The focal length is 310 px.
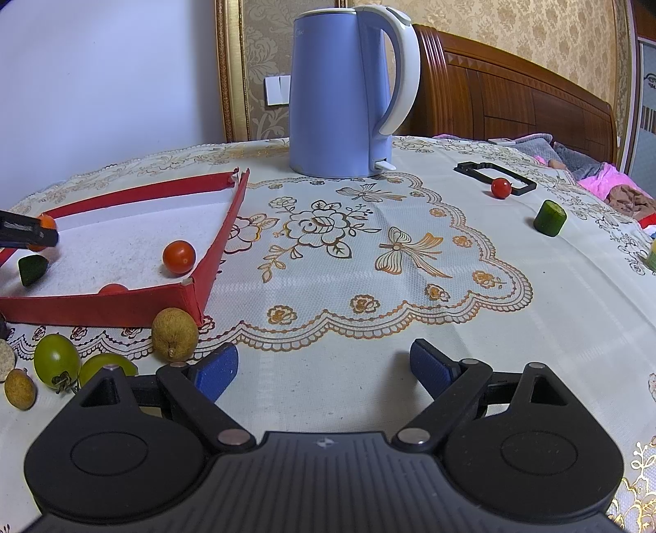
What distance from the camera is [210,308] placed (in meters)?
0.19

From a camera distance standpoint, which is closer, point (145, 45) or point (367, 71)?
point (367, 71)

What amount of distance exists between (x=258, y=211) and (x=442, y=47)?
37.75 inches

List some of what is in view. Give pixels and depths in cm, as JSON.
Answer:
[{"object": "cucumber chunk", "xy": [550, 217], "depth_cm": 25.4}, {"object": "blue kettle", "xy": [340, 99], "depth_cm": 32.3}, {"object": "tray", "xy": [222, 234], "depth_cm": 20.5}, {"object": "cherry tomato", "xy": [178, 256], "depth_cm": 20.6}]

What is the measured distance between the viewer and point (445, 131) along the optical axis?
0.89 m

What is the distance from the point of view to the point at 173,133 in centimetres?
80.3

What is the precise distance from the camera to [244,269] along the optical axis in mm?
225

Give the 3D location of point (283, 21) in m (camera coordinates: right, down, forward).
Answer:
(-0.118, -0.711, 0.644)

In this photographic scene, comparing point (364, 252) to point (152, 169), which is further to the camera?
point (152, 169)

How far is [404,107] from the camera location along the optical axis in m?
0.30

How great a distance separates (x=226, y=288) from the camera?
20.7 centimetres

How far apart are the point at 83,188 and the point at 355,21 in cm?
55.6

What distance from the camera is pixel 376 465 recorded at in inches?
1.89

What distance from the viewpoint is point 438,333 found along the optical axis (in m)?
0.17

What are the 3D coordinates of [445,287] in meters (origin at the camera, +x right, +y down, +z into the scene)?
(0.083, 0.009, 0.202)

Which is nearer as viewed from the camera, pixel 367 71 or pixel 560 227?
pixel 560 227

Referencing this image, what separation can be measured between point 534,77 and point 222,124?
1.31 meters

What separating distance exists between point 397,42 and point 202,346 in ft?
1.10
